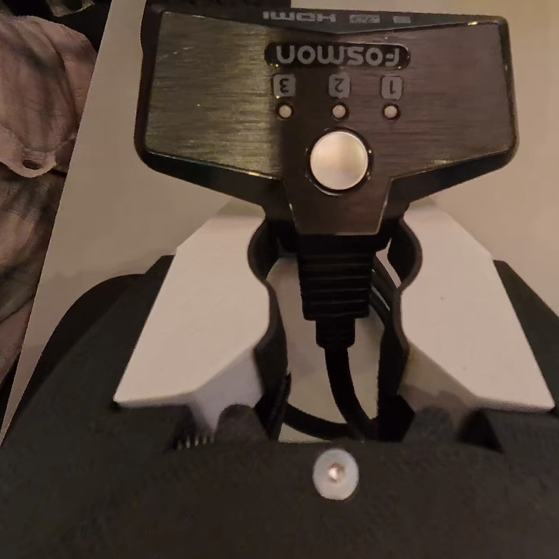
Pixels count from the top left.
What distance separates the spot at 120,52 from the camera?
Around 32.7cm.

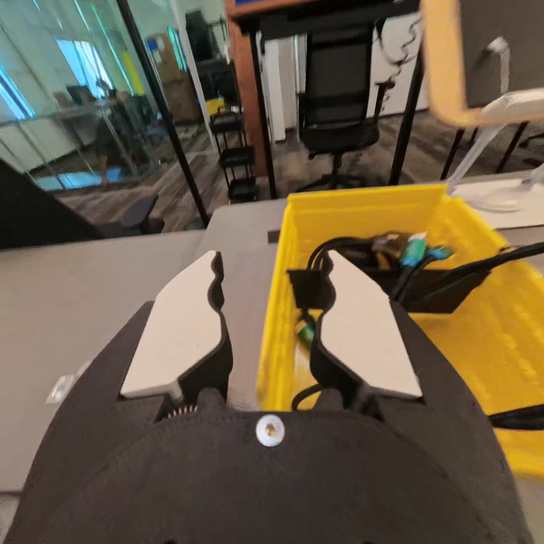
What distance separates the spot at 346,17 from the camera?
Around 112.2cm.

